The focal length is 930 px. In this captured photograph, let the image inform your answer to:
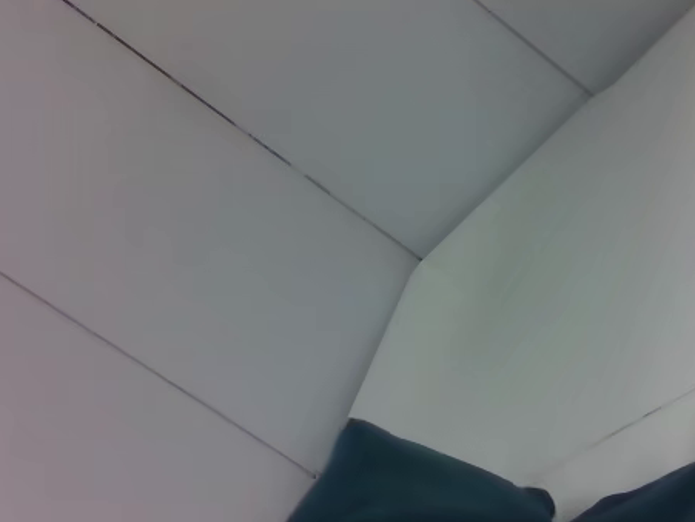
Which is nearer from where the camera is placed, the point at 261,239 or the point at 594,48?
the point at 594,48

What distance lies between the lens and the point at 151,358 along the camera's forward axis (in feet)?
3.669

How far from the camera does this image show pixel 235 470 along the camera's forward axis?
3.593 ft

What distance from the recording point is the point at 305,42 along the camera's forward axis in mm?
1168

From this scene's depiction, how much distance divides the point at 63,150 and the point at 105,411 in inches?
13.53

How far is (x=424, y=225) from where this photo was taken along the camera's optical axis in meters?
1.295

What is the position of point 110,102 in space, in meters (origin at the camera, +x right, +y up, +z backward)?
(-0.308, 0.206, -1.248)

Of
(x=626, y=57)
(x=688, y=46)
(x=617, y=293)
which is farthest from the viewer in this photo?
(x=626, y=57)

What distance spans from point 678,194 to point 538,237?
250 mm

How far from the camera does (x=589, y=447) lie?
574 millimetres

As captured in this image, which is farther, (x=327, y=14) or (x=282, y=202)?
(x=282, y=202)

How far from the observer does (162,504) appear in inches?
40.98

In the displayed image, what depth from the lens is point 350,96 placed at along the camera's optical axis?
3.923 ft

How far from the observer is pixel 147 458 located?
3.476 ft

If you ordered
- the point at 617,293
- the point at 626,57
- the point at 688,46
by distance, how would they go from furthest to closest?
the point at 626,57
the point at 688,46
the point at 617,293

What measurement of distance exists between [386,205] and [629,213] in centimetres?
56.5

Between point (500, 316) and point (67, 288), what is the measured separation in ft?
1.719

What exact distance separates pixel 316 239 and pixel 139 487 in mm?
417

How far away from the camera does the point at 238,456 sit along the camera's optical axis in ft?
3.627

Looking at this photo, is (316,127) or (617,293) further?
(316,127)

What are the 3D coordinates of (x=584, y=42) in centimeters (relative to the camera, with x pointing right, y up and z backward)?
(26.5, 24.4, -104.0)

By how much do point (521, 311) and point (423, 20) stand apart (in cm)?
41.7

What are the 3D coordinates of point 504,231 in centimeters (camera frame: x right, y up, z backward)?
(18.0, 3.4, -106.0)
